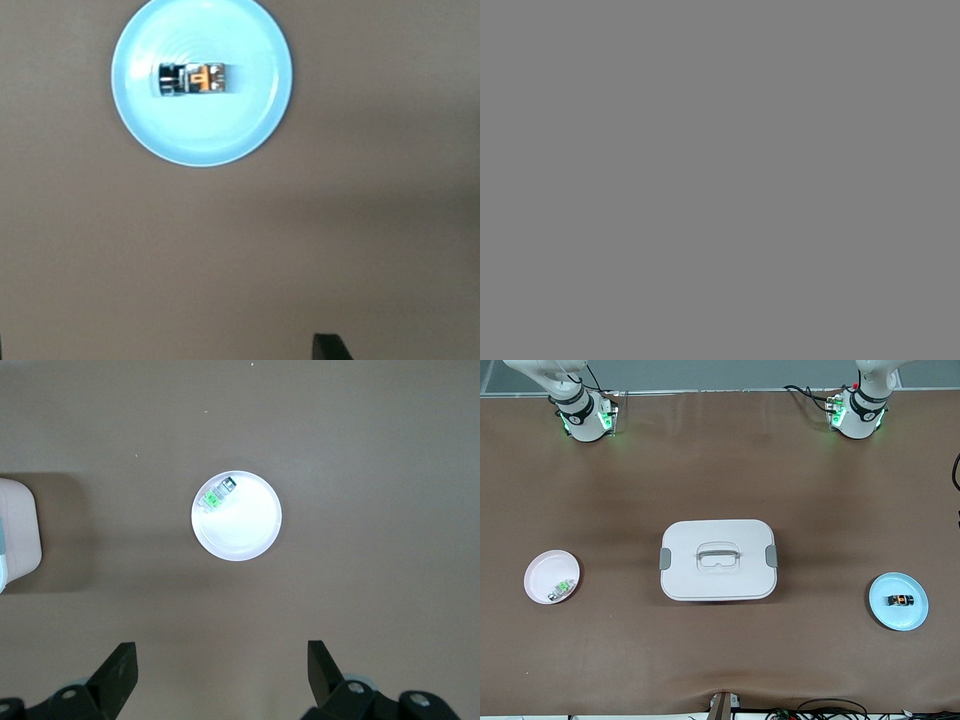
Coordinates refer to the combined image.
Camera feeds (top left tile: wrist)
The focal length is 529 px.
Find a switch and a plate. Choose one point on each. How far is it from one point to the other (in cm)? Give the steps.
Switch: at (195, 79), depth ≈ 53.2 cm
Plate: at (203, 134), depth ≈ 56.5 cm
Offset across the image ≈ 5.4 cm
Depth offset = 56.5 - 53.2 = 3.3 cm
Total distance = √(offset across the image² + depth offset²) = √(5.4² + 3.3²) = 6.3 cm
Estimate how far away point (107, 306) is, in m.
0.609
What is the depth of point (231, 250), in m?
0.585
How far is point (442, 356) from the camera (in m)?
0.580
